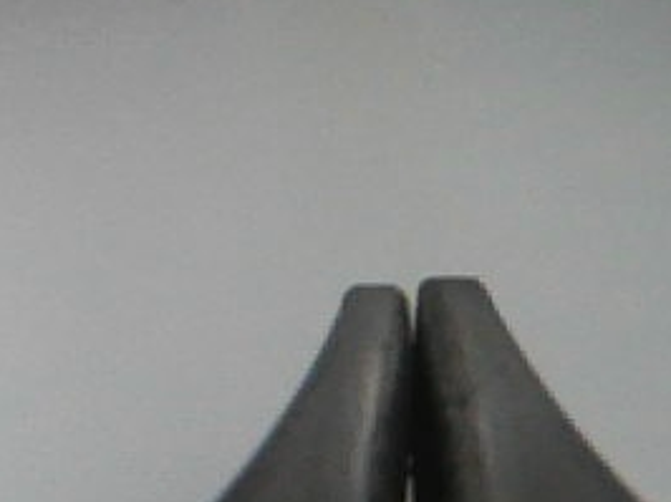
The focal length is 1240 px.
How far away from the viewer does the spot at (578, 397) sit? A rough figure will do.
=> 1.7 m.
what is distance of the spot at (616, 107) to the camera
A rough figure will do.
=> 2.4 m.
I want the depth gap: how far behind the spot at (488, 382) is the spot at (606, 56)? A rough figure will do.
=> 2.5 m.
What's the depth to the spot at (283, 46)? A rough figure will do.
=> 2.8 m.
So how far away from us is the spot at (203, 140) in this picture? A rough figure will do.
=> 2.5 m.
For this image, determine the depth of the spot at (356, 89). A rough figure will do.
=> 2.6 m.
